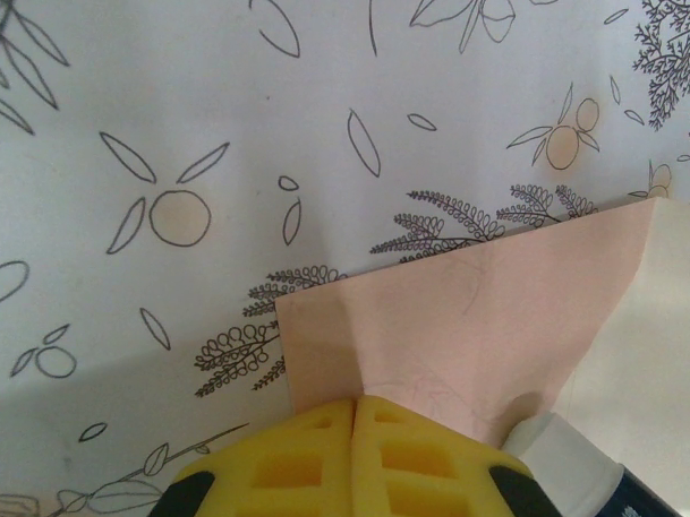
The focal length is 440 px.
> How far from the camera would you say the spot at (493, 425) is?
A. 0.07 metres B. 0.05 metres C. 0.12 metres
C
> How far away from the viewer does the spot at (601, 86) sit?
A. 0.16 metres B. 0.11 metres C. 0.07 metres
B
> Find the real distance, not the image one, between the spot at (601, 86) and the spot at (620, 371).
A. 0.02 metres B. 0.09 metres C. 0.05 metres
B
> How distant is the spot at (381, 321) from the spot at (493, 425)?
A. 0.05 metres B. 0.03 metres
A
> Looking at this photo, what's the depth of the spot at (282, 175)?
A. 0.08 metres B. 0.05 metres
A
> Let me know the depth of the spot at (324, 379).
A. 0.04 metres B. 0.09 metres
B
